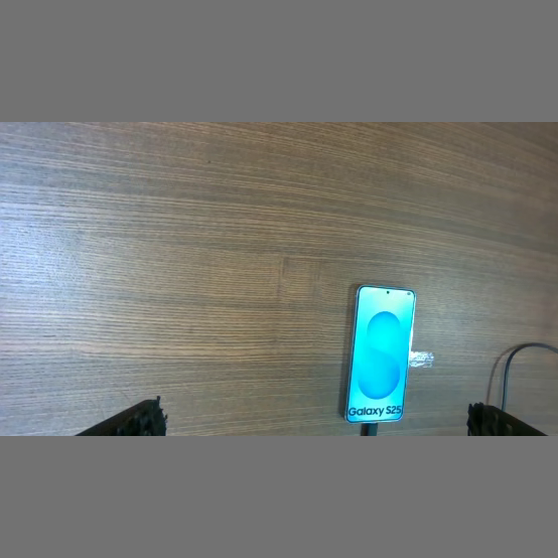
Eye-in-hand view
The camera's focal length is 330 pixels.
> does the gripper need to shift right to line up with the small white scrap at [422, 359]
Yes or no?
yes
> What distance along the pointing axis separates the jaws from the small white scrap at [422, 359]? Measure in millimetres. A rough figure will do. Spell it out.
two hundred forty millimetres
